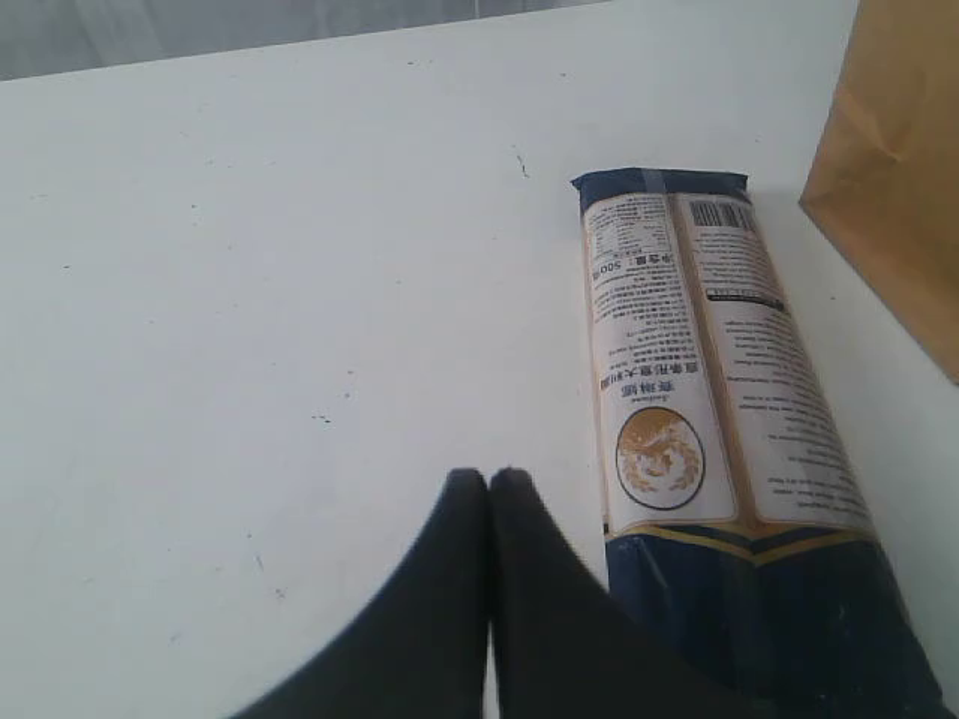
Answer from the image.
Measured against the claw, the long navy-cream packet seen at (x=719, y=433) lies right.
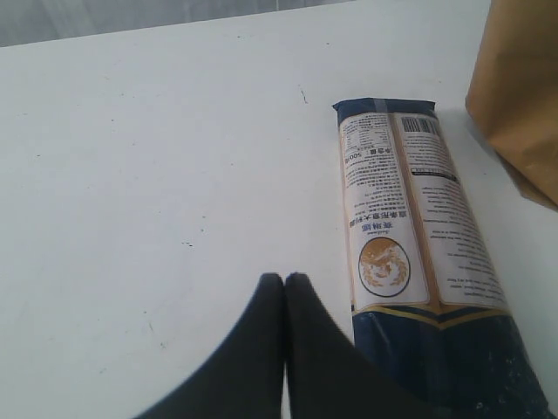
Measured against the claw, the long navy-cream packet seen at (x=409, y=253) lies right.
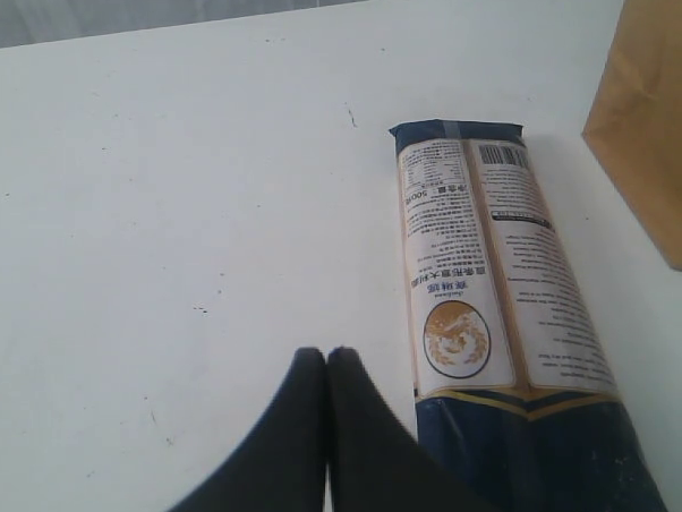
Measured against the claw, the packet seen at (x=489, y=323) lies right.
